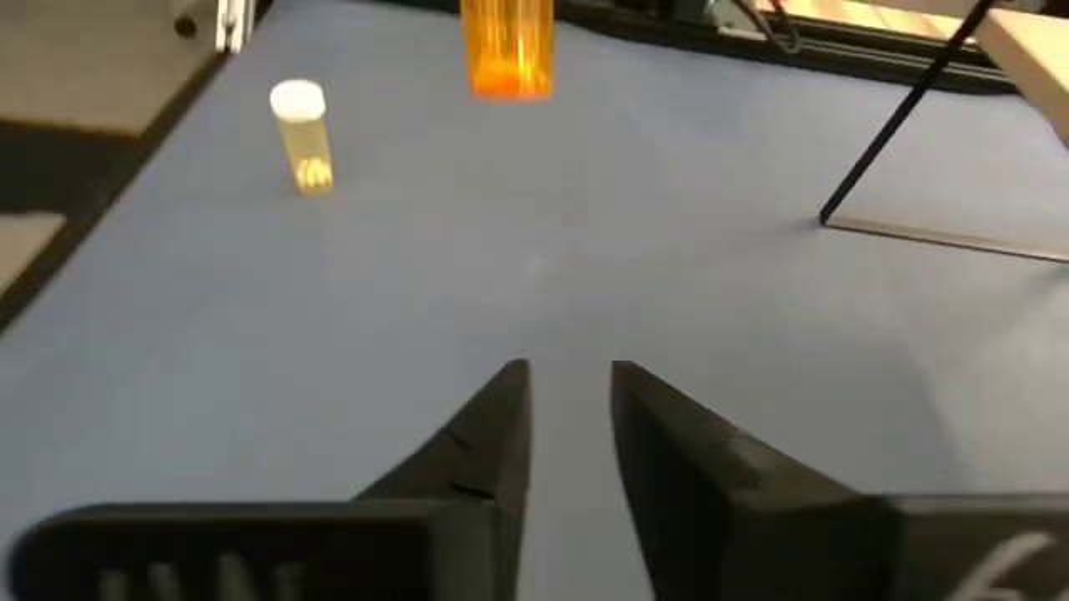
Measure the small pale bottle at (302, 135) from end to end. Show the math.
Real size ≈ 6.5 cm
Edges: (293, 78), (312, 192)
Size in the image = √((312 − 293)² + (192 − 78)²) = 116 px
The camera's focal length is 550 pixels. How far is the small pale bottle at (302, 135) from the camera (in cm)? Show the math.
Distance from the camera = focal length × real size ÷ size in the image = 550 × 6.5 ÷ 116 = 30.8 cm
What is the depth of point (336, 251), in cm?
31.0
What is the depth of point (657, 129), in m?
0.422
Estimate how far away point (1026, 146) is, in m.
0.473
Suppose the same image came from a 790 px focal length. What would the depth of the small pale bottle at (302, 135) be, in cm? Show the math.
Distance from the camera = focal length × real size ÷ size in the image = 790 × 6.5 ÷ 116 = 44.3 cm
